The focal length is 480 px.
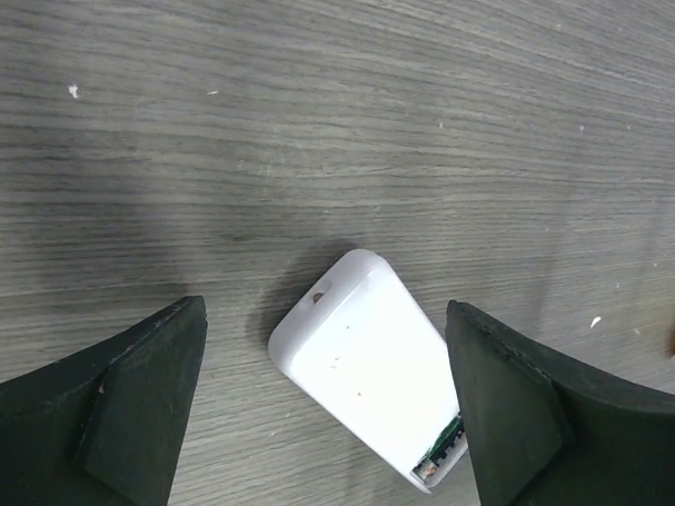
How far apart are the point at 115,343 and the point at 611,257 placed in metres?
0.289

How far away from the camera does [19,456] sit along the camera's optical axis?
0.200 ft

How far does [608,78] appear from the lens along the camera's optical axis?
0.242 meters

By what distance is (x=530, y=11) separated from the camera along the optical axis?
0.200m

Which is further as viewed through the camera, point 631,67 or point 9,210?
point 631,67

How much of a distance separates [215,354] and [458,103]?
0.135 meters

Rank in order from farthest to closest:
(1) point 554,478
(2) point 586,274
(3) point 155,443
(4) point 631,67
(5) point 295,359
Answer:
(2) point 586,274
(4) point 631,67
(5) point 295,359
(3) point 155,443
(1) point 554,478

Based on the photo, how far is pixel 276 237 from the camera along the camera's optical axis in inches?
6.54

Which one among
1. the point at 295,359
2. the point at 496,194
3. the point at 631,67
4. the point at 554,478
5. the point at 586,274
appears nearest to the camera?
the point at 554,478

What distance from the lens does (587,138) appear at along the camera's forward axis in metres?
0.247

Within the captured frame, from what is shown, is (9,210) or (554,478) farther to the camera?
(9,210)

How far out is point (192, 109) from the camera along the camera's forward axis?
0.139 meters

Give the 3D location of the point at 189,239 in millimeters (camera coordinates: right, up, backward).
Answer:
(-46, 4, -150)

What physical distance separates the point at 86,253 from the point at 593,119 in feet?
0.788

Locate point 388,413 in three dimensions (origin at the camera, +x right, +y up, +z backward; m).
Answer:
(0.021, -0.066, -0.198)

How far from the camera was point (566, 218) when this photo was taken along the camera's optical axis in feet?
0.845

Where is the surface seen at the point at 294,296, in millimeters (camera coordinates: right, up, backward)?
(-16, -16, -177)

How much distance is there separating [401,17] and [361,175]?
0.186 ft

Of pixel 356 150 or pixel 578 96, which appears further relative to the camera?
pixel 578 96

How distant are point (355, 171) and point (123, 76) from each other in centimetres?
8.2

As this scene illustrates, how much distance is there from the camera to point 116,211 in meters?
0.136

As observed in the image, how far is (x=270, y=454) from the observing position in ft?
0.634

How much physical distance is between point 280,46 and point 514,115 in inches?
4.56
